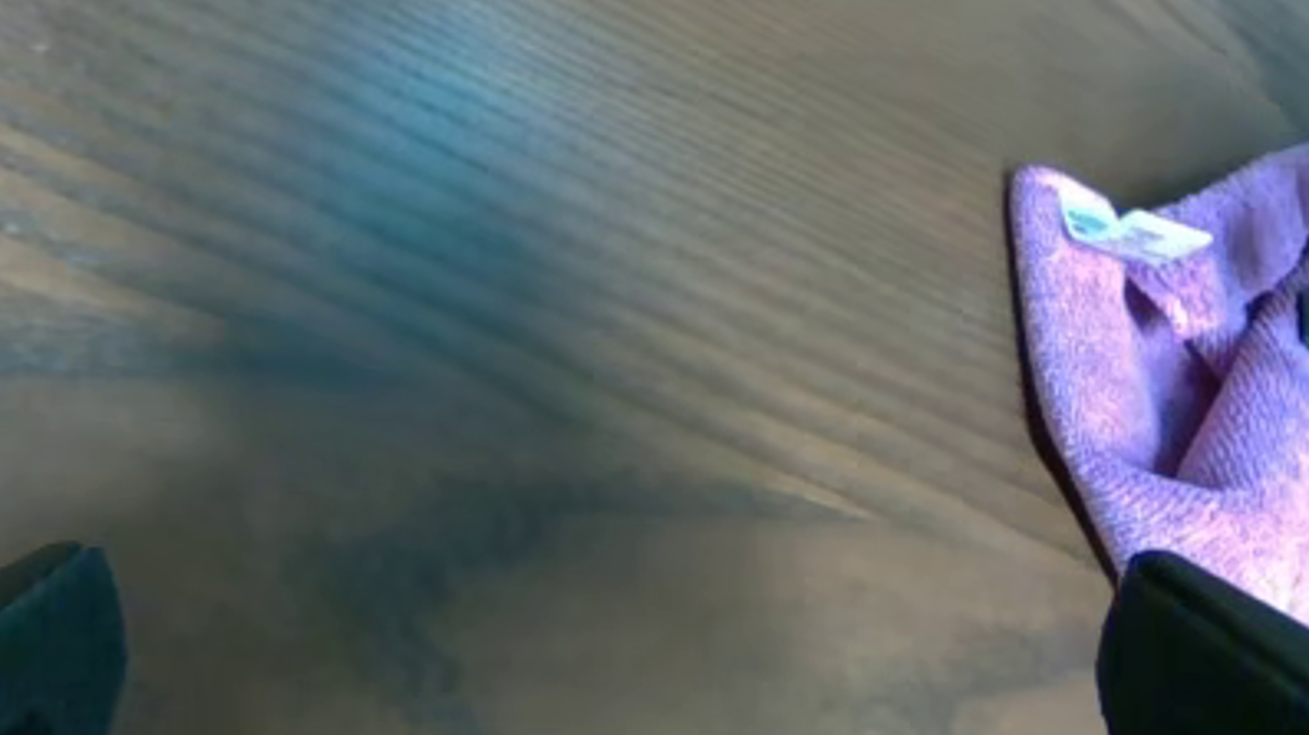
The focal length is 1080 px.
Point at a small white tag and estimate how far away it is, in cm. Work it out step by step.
Position in the image: (1145, 238)
Endpoints: (1059, 207), (1189, 255)
Apparent size = sqrt((1189 - 1059)**2 + (255 - 207)**2) = 139 px
Real size ~ 3.6 cm
Depth = focal length * real size / apparent size = 1080 * 3.6 / 139 = 28.0 cm
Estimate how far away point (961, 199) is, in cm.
27.0
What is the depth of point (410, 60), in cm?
20.9
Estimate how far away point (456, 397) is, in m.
0.189
